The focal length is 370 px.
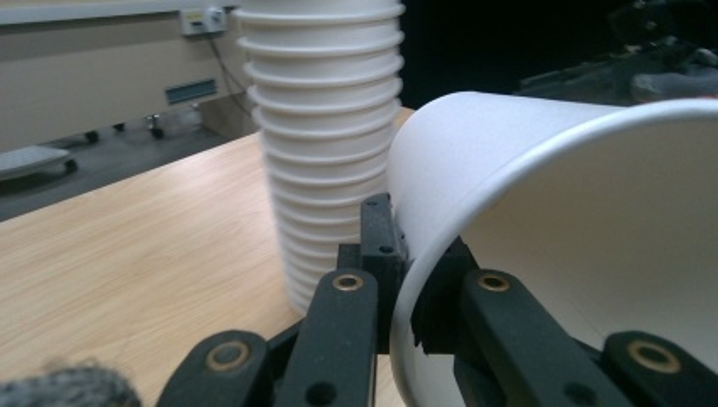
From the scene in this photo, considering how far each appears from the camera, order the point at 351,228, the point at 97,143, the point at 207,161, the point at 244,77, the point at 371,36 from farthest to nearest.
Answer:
1. the point at 97,143
2. the point at 244,77
3. the point at 207,161
4. the point at 351,228
5. the point at 371,36

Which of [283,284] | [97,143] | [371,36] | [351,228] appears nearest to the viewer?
[371,36]

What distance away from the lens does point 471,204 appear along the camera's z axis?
69mm

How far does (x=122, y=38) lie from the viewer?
4.115ft

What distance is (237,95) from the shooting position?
169.6 centimetres

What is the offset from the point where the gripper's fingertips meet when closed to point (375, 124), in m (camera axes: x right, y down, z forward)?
(-0.001, -0.052, 0.094)

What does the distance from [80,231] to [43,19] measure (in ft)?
3.68

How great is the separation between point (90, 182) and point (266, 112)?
1.78 meters

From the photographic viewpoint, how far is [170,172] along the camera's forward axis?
19.05 inches

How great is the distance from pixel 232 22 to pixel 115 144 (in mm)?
961

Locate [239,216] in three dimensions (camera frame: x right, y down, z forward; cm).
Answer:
(-13.1, 1.4, 40.2)

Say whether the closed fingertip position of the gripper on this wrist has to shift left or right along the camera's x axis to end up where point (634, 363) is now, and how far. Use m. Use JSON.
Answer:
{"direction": "right", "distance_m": 0.032}

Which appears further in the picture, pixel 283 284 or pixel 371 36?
pixel 283 284

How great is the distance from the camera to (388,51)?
0.20 m

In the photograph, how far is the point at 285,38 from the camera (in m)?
0.18

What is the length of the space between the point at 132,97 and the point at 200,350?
159.0 cm

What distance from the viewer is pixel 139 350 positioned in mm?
263

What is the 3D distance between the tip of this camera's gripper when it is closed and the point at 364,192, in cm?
11.5

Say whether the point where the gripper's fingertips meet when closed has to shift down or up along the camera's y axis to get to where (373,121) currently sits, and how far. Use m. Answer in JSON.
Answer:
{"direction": "up", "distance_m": 0.054}

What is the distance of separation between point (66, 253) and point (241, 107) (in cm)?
149.6

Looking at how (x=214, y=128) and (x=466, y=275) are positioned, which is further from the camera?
(x=214, y=128)

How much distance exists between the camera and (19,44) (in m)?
1.09

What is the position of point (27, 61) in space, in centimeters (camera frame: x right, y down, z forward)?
(-101.4, -43.4, 111.8)

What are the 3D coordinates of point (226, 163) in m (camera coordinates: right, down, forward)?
(-0.183, -0.055, 0.505)

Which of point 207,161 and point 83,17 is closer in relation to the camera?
point 207,161

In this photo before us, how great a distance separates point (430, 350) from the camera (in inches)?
3.26

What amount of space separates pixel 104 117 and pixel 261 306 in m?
1.39
